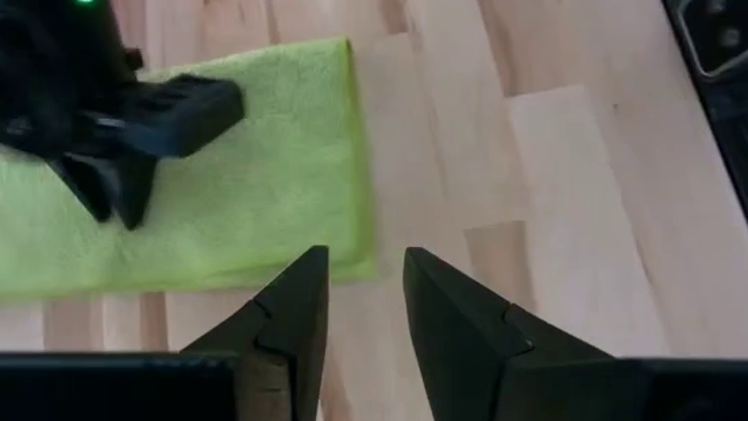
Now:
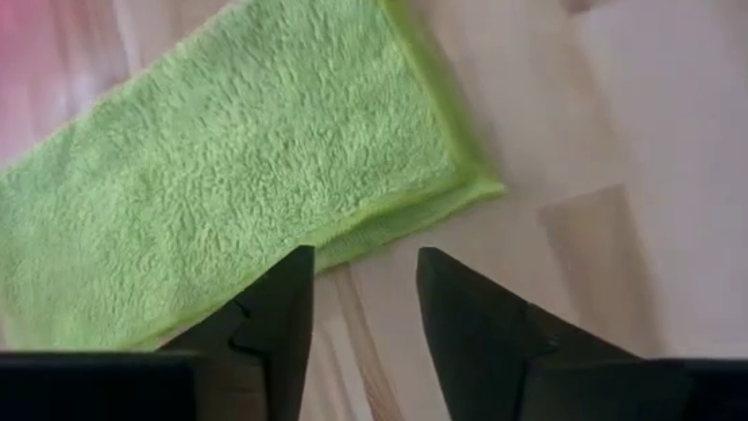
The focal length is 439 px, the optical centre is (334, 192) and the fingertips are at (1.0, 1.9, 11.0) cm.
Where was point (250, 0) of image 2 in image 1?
[253, 61]
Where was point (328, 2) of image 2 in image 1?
[310, 87]
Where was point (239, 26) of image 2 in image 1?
[244, 75]
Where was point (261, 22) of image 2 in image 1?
[257, 81]
